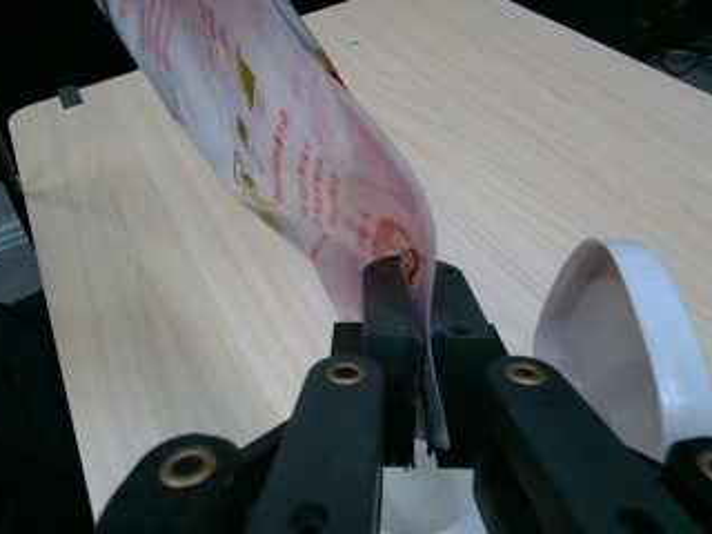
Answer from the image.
Prompt: In this picture, how far from the camera is the surface at <508, 170>? I need it in cm. Say it as you would aloud.
Response: forty-one centimetres

Prompt: Depth reading at the surface at <639, 94>? I need it in cm. Say it as you would aloud.
Response: forty-six centimetres

Prompt: Give me the depth of the surface at <406, 54>. I need it in cm. Say it as you would aloud.
Response: fifty-four centimetres

Prompt: Work out how far the surface at <655, 272> is from the camera's viewpoint. I need it in cm. Say it as you would aloud.
Response: eleven centimetres

Prompt: What's the 3D distance the surface at <205, 194> to the surface at <508, 170>? I need it in cm. Say it as you would aloud.
Response: twenty-six centimetres

Prompt: Which of these two is further from the camera: the surface at <201, 285>, the surface at <205, 194>?
Response: the surface at <205, 194>

Prompt: distance from camera to the surface at <539, 450>? I need it in cm. Say it as you would aloud.
Response: six centimetres

